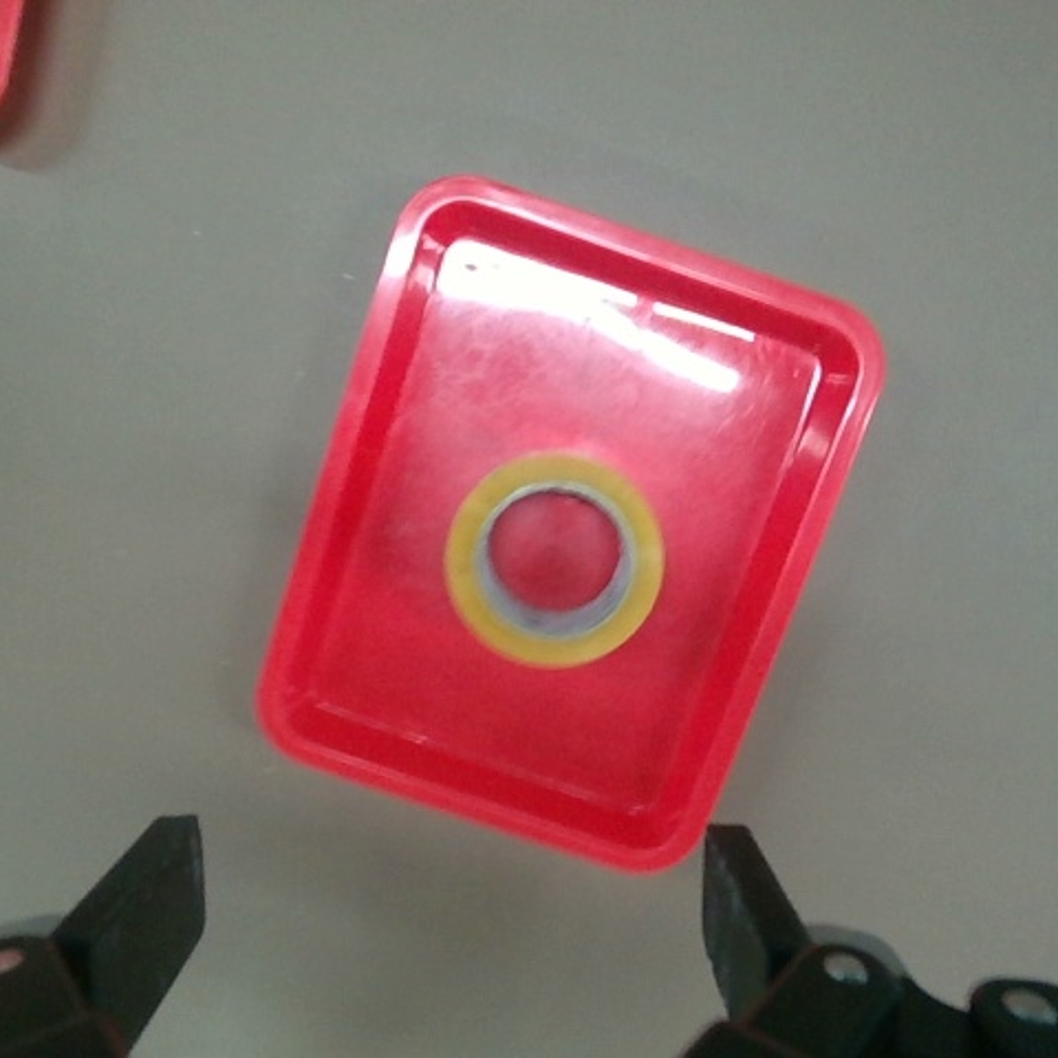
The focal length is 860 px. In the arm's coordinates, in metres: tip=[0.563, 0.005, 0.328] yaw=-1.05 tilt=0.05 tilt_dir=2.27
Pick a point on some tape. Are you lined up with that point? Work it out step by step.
Tape: at (468, 560)
Where the gripper would land: (518, 565)
Offset right in the picture ≈ -0.027 m
Offset up in the picture ≈ 0.005 m
Picture right, in the arm's axes = (cos(yaw), sin(yaw)) = (cos(-1.05), sin(-1.05)) = (0.498, -0.867)
Picture up, in the arm's axes = (-sin(yaw), cos(yaw)) = (0.867, 0.498)
Move = offset right × picture right + offset up × picture up = -0.027 × (0.498, -0.867) + 0.005 × (0.867, 0.498) = (-0.009, 0.026) m
New position = tip + move = (0.563, 0.005) + (-0.009, 0.026) = (0.554, 0.031) m
Distance to move = √((-0.009)² + 0.026²) = 0.028 m
Lined up (within 0.02 m)? 0.028 ≥ 0.02, so no
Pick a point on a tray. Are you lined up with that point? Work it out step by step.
Tray: at (446, 752)
Where the gripper would land: (518, 565)
Offset right in the picture ≈ -0.044 m
Offset up in the picture ≈ -0.113 m
Picture right, in the arm's axes = (cos(yaw), sin(yaw)) = (cos(-1.05), sin(-1.05)) = (0.498, -0.867)
Picture up, in the arm's axes = (-sin(yaw), cos(yaw)) = (0.867, 0.498)
Move = offset right × picture right + offset up × picture up = -0.044 × (0.498, -0.867) + (-0.113) × (0.867, 0.498) = (-0.120, -0.018) m
New position = tip + move = (0.563, 0.005) + (-0.120, -0.018) = (0.443, -0.013) m
Distance to move = √((-0.120)² + (-0.018)²) = 0.121 m
Lined up (within 0.02 m)? 0.121 ≥ 0.02, so no
